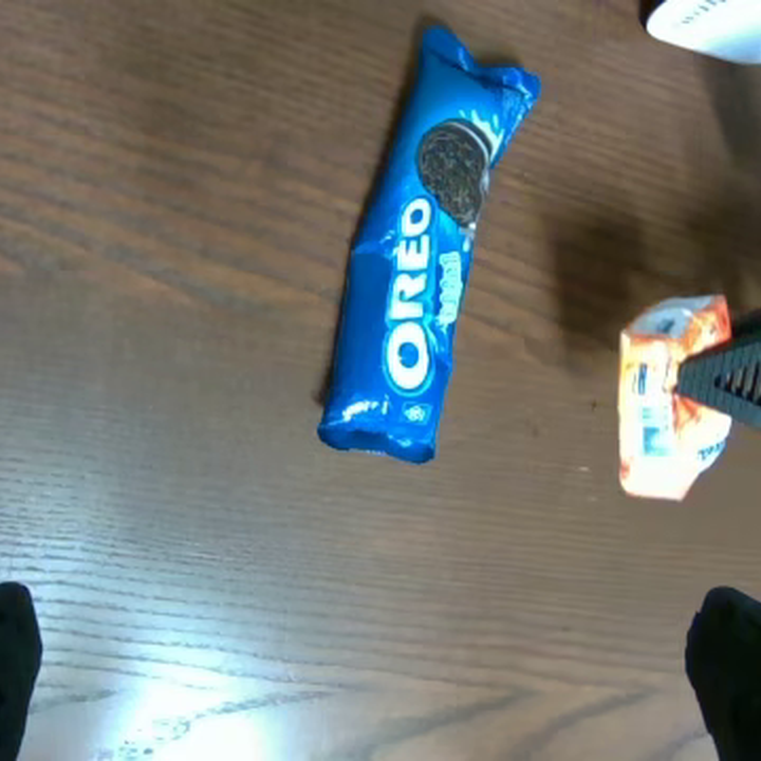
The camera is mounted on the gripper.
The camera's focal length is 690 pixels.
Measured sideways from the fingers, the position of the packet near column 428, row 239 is 3.0 centimeters right.
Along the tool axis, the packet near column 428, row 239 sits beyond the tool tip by 23.4 centimeters.
